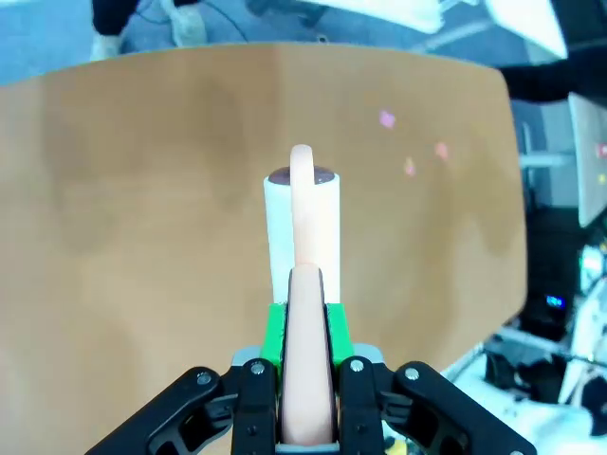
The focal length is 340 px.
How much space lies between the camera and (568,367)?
1.303 m

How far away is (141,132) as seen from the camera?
0.338 meters

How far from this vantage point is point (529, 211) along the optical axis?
204.4 centimetres

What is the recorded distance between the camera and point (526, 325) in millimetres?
1834

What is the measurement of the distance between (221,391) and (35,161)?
34.3 centimetres

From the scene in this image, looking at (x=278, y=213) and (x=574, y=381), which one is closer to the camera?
(x=278, y=213)

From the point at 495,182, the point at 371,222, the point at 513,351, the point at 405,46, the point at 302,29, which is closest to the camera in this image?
the point at 371,222

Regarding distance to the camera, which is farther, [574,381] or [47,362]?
[574,381]

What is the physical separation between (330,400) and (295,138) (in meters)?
0.374

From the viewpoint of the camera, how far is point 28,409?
27.4cm

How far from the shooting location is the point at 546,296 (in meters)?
1.457

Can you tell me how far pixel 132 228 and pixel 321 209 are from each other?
25.5 centimetres

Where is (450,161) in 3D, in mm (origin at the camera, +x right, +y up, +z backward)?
(270, 130, -581)

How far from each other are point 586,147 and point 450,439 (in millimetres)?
1775

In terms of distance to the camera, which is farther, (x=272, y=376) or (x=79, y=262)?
(x=79, y=262)

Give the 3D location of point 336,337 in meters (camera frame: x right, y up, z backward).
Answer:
(0.012, -0.038, -0.120)

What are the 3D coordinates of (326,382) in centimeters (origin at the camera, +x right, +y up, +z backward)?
(0.8, -4.8, -10.2)

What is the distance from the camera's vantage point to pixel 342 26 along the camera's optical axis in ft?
4.746

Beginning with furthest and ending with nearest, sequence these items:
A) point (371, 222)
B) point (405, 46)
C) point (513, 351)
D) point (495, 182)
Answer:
point (513, 351) → point (405, 46) → point (495, 182) → point (371, 222)

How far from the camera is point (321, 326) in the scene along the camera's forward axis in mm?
125

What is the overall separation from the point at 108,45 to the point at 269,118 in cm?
91.8

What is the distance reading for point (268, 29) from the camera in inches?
49.46

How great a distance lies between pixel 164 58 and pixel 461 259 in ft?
1.949
